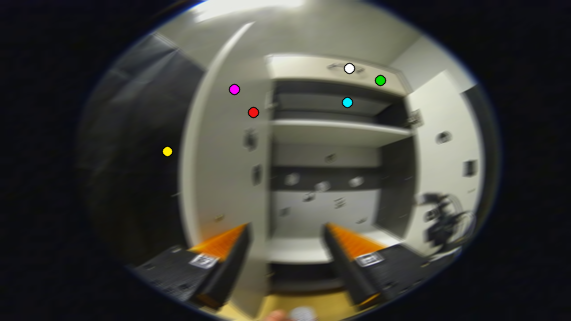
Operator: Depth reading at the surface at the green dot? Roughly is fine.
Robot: 12 in
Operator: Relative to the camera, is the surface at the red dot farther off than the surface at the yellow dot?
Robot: no
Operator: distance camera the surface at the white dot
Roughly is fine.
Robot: 13 in
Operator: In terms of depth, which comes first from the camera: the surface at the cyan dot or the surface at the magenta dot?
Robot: the surface at the magenta dot
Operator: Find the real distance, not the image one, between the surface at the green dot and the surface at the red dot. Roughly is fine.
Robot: 17 in
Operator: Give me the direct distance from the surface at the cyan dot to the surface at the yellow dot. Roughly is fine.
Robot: 30 in
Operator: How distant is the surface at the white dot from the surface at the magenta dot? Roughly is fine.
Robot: 16 in
